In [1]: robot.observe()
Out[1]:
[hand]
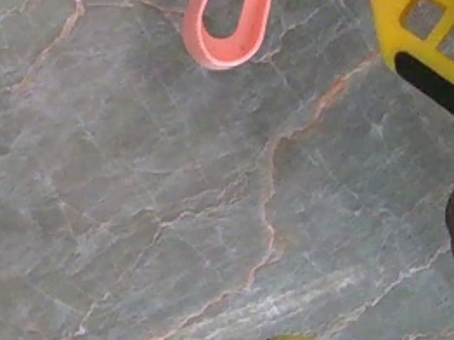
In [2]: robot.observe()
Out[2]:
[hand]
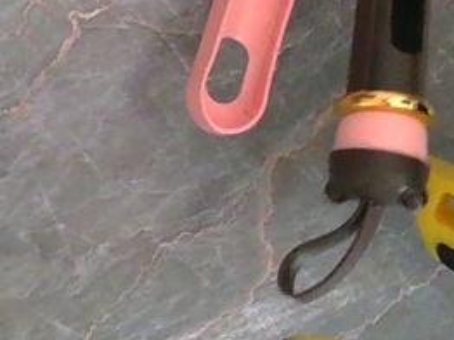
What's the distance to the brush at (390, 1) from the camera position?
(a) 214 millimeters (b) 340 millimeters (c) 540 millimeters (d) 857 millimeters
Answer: a
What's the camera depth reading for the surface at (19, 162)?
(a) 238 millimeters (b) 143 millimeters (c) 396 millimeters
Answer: a
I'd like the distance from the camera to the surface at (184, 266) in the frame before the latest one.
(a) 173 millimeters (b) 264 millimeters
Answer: b
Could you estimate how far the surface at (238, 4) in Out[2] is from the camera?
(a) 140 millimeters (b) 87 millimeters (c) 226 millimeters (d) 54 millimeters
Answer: c
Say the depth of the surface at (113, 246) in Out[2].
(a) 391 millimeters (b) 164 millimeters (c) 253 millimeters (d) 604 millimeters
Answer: c
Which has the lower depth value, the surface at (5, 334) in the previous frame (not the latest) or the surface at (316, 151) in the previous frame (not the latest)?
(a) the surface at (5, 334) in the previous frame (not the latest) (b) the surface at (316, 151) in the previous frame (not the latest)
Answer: a
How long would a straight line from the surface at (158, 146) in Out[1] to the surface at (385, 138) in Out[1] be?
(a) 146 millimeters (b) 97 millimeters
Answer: b
